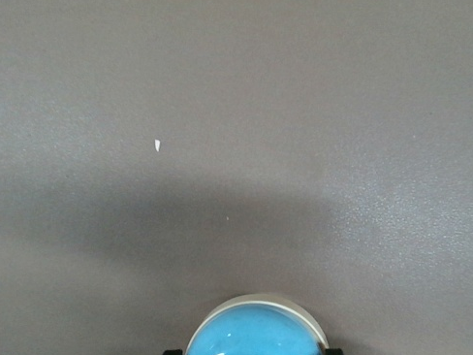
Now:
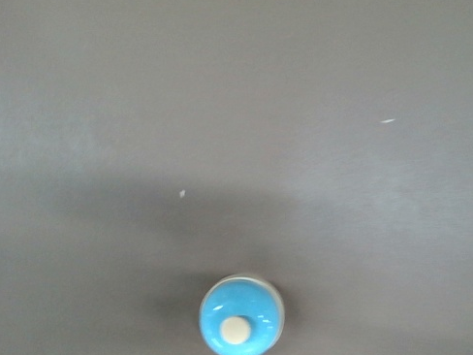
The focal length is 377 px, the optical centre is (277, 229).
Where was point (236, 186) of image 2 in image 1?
[253, 136]
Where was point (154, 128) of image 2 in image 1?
[118, 30]
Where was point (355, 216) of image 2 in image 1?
[460, 199]
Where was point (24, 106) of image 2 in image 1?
out of view
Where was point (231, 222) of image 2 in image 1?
[240, 199]
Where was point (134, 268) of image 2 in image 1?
[67, 270]
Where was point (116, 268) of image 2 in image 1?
[37, 269]
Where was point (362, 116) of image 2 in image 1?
out of view
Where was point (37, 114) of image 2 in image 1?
out of view
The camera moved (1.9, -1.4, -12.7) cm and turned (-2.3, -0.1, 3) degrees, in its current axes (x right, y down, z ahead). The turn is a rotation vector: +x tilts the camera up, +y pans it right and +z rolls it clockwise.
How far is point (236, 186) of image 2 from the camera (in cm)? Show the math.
Match in image 1: (253, 136)
Lens distortion: small
Without the rotation = (253, 136) rotated by (2.3, 0.1, -3) degrees = (248, 121)
Shift in y = 121 - 186 = -65 px
Pixels from centre = 121 - 229 = -108 px
Depth = (focal length × move down - pixels from centre × move ahead) / shift = (377 × (-1.4) - (-108) × (-12.7)) / (-65) = (-527.8 - 1371.6) / (-65) = -1899.4 / (-65) = 29.2 cm
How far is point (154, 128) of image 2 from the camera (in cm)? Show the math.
Match in image 1: (118, 30)
Lens distortion: small
Without the rotation = (118, 30) rotated by (2.3, 0.1, -3) degrees = (104, 19)
Shift in y = 19 - 128 = -109 px
Pixels from centre = 19 - 229 = -210 px
Depth = (focal length × move down - pixels from centre × move ahead) / shift = (377 × (-1.4) - (-210) × (-12.7)) / (-109) = (-527.8 - 2667) / (-109) = -3194.8 / (-109) = 29.3 cm
